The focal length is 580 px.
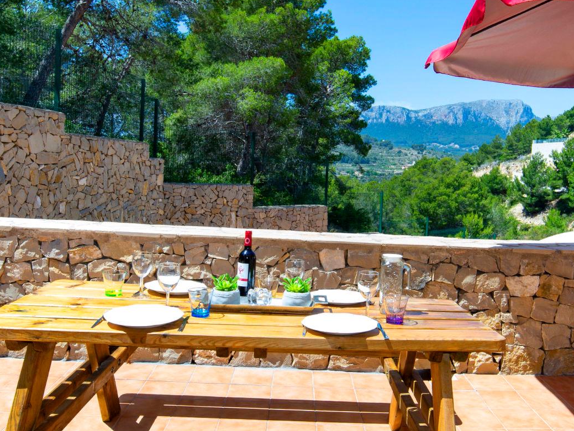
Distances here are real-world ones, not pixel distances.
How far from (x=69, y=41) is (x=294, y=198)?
295 inches

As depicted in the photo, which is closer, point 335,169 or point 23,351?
point 23,351

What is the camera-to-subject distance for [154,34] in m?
11.6

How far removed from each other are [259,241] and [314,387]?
919 mm

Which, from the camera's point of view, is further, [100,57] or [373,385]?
[100,57]

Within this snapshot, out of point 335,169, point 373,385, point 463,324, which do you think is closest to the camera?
point 463,324

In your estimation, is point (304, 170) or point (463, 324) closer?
point (463, 324)

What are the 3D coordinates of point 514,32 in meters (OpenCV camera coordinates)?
(1.31, -1.06, 3.38)

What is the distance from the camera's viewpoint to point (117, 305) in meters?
2.25

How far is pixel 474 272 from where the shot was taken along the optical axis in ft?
11.8

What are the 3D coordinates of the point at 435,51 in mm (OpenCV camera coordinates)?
(891, -986, 3522)

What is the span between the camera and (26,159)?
7.96 m

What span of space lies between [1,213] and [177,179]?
6817 millimetres

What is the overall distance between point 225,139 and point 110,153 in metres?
4.99

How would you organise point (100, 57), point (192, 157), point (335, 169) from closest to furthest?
point (100, 57) < point (192, 157) < point (335, 169)

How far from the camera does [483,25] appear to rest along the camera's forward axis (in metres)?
3.14

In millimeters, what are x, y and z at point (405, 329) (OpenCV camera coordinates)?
(431, 415, 2108)

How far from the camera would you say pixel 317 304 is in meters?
2.37

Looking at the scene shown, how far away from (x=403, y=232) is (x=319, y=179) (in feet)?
39.9

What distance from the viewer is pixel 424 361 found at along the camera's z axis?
12.1ft

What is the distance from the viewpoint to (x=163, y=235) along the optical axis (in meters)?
3.51

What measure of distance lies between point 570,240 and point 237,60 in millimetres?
11951

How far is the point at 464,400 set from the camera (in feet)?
10.5
